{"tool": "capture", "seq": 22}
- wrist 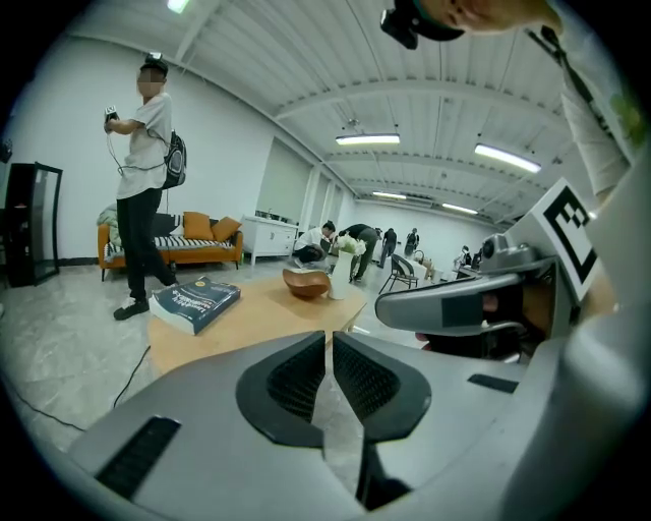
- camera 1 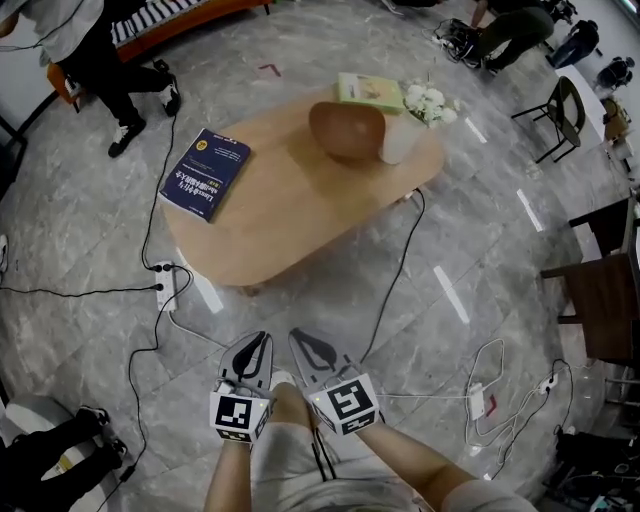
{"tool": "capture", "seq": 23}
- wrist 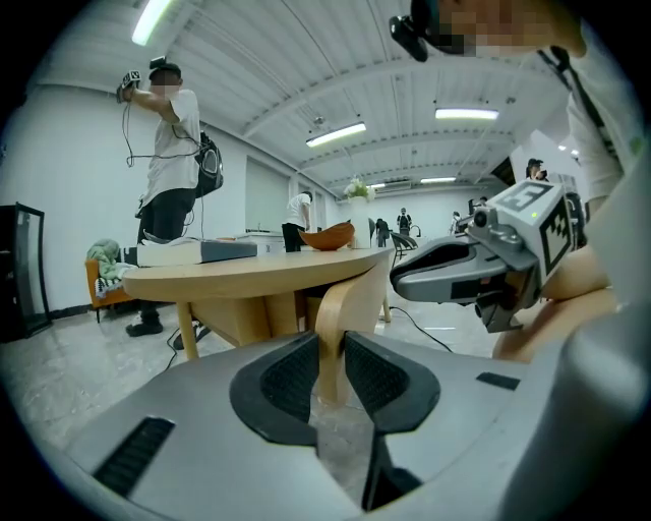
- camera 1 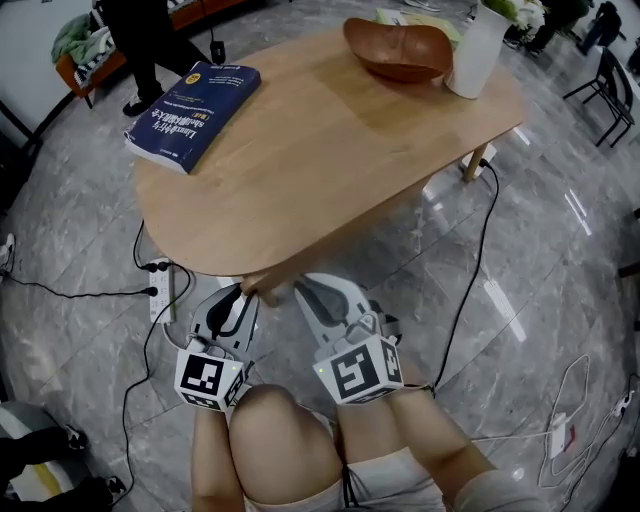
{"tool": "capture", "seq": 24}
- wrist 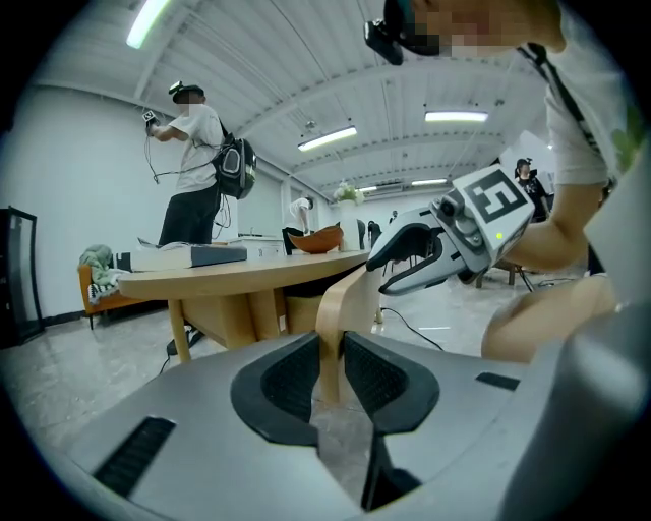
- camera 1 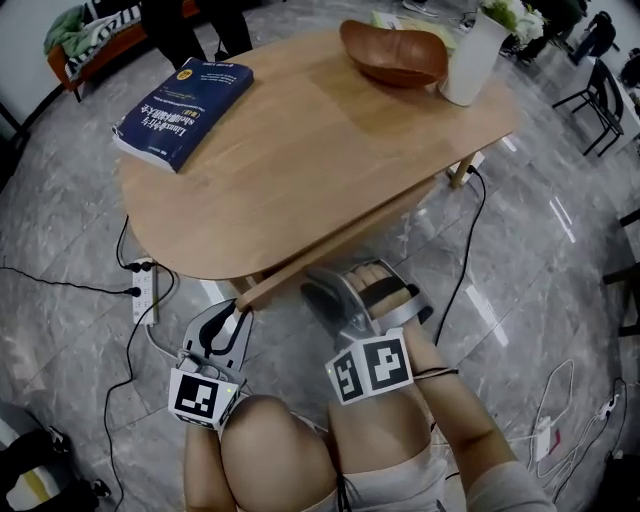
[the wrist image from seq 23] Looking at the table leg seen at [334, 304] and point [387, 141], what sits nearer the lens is the table leg seen at [334, 304].
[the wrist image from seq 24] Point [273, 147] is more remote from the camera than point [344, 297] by 9 ft.
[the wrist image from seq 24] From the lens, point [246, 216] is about 10 ft away.
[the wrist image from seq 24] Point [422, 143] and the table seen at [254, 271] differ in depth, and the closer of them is the table seen at [254, 271].
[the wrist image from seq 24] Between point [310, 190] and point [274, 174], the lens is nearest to point [274, 174].
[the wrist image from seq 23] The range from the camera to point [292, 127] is 8 ft.
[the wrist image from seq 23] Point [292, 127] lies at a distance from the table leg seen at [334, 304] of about 12 ft.
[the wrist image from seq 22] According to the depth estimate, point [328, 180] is 15 ft from the camera.
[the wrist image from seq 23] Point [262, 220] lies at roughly 11 ft from the camera.
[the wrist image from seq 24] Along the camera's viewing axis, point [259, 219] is 11 ft out.
